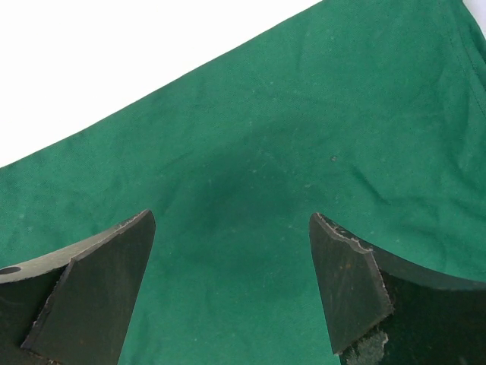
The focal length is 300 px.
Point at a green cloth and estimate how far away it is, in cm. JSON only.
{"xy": [345, 114], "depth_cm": 22.1}
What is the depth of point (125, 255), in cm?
11.6
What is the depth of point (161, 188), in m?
0.23
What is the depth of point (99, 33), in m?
0.22
